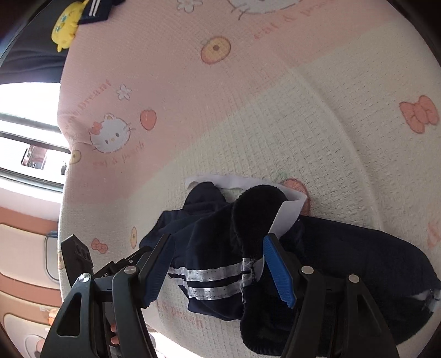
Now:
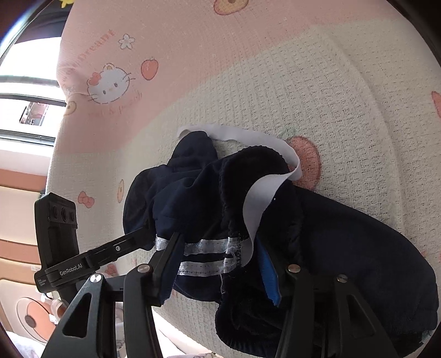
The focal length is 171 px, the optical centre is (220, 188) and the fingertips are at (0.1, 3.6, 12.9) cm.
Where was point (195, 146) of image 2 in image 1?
[205, 194]
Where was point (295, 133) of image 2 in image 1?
[287, 176]
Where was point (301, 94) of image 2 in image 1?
[288, 140]
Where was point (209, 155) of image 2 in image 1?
[219, 199]
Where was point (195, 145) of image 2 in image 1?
[205, 193]
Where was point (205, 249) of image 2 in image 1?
[226, 274]
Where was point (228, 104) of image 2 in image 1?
[228, 155]
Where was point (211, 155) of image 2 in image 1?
[221, 199]
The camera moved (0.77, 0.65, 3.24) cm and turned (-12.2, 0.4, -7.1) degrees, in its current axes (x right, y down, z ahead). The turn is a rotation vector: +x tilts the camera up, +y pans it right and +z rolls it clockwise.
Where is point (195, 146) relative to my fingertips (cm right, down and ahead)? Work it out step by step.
Same point in image 1: (205, 194)
Lens distortion: too large to triangulate
Estimated depth ≈ 16.0 cm
Right of the camera ≈ -2.4 cm
Down from the camera ≈ -4.1 cm
Offset = (right, down, depth) − fingertips = (-2.4, -4.1, 16.0) − (0.1, 3.6, 12.9) = (-2.5, -7.7, 3.1) cm
Would the fingertips close on that exact spot? no
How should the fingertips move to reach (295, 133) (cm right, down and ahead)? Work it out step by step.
Same point in image 1: (287, 176)
Lens distortion: too large to triangulate
Estimated depth ≈ 11.9 cm
Right of the camera ≈ 5.9 cm
Down from the camera ≈ -4.3 cm
Offset = (right, down, depth) − fingertips = (5.9, -4.3, 11.9) − (0.1, 3.6, 12.9) = (5.8, -7.9, -1.0) cm
Would the fingertips close on that exact spot? no
